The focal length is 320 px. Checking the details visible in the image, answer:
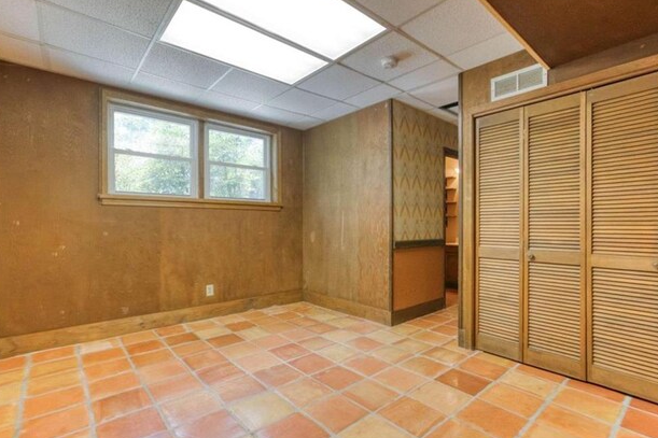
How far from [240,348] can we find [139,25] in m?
2.78

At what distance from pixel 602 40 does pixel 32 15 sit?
153 inches

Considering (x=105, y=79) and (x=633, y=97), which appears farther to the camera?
(x=105, y=79)

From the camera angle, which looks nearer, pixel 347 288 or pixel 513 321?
pixel 513 321

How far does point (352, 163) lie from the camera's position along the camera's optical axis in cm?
423

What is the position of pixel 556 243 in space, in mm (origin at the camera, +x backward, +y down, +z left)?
(-2458, 188, -1729)

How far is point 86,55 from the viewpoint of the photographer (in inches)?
109

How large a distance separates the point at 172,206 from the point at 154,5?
218 centimetres

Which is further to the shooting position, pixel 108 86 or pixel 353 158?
pixel 353 158

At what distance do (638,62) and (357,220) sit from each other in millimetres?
2839

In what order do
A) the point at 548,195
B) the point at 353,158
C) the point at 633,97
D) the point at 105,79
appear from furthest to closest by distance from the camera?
the point at 353,158, the point at 105,79, the point at 548,195, the point at 633,97

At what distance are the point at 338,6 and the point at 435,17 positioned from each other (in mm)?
686

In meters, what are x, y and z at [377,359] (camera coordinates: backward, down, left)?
(-2.76, 1.20, -0.41)

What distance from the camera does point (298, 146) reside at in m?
4.99

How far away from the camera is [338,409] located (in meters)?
2.02

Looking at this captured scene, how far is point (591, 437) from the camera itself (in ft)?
5.65

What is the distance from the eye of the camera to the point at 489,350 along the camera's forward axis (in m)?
2.84

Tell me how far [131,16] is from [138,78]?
1.06m

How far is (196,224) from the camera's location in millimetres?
3980

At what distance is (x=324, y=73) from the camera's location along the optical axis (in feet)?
10.2

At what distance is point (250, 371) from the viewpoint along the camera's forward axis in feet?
8.41

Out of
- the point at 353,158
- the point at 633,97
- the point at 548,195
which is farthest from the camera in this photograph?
the point at 353,158

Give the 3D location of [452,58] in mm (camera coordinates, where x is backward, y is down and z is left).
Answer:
(-2807, -1397, -1079)
